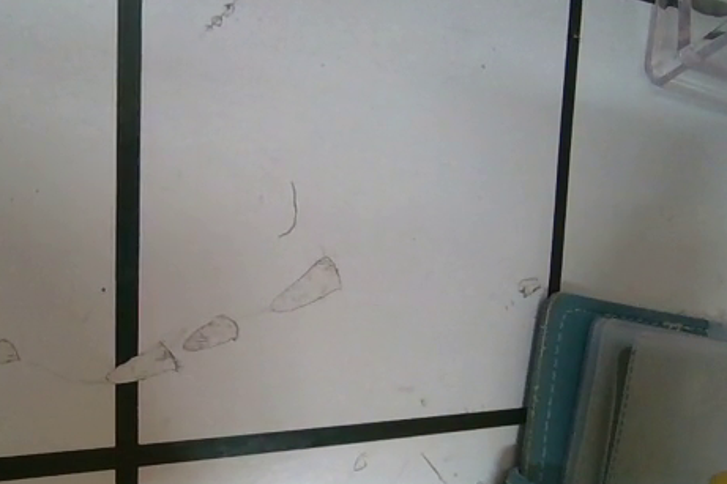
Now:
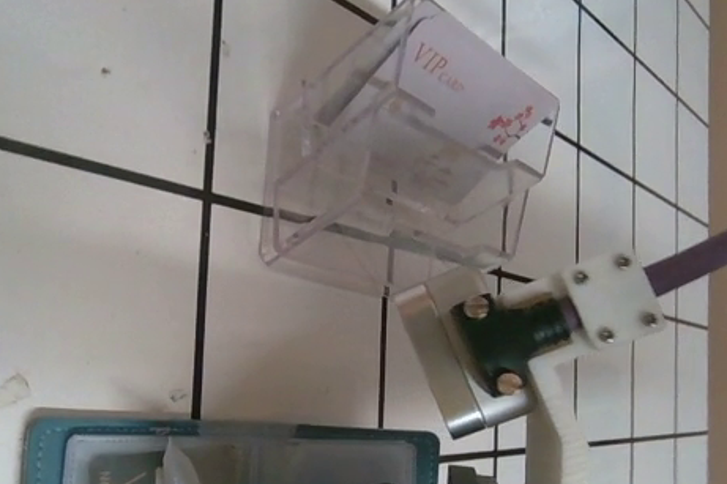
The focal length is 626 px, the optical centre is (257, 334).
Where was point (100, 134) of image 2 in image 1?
out of view
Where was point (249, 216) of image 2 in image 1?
[636, 6]
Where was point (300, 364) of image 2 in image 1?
[687, 242]
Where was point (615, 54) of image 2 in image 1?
out of view
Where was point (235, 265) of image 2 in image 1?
[611, 87]
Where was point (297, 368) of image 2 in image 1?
[683, 247]
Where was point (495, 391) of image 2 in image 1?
moved
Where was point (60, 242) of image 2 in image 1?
[378, 49]
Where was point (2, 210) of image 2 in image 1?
out of view
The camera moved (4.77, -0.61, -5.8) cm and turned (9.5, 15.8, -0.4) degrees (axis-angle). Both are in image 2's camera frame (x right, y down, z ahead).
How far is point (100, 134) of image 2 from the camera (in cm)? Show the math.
Match in image 1: out of view, so can't triangulate
Depth by eye: about 19.4 cm
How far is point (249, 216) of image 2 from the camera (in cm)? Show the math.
Match in image 1: (636, 6)
Lens distortion: small
Corrected for the turn = (636, 6) rotated by (-9.5, -15.8, 0.4) degrees = (415, 158)
Disparity in x = 415 - 249 = 166 px
Pixels from centre = 415 - 257 = 158 px
Depth = (focal length * move right - pixels from centre * move ahead) / disparity = (626 * 4.77 - 158 * (-5.8)) / 166 = (2986.02 - (-916.4)) / 166 = 3902.42 / 166 = 23.5 cm
